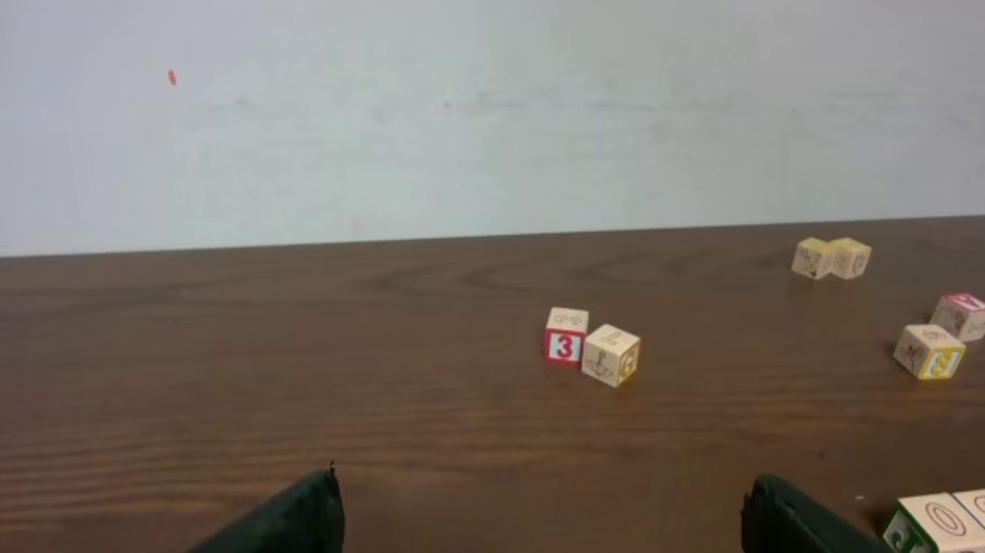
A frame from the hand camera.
[request] Scanning upward from the bottom edge of the image, which of the pale cream block @ [936, 535] or the red-faced cube @ [565, 330] do you hit first?
[reply] the pale cream block
[request] A gripper starting at the camera moves straight at a fixed speed. Which of the red-faced cube @ [565, 330] or the pale cream block @ [936, 535] takes more time to reach?
[reply] the red-faced cube
[request] If the pale cream block @ [936, 535] and the red-faced cube @ [565, 330] traded places in a tray, with the red-faced cube @ [565, 330] moving to where the pale cream block @ [936, 535] is, which way in the image would the red-faced cube @ [565, 330] move, right or left?
[reply] right
[request] Reading the picture like a line of English text, which of the red-faced cube @ [565, 330] or the pale cream block @ [936, 535] would you reach first?
[reply] the red-faced cube
[request] Assuming the pale cream block @ [936, 535] and the red-faced cube @ [565, 330] were identical in real size, which would cover fewer pixels, the red-faced cube @ [565, 330] or the pale cream block @ [936, 535]?
[reply] the red-faced cube
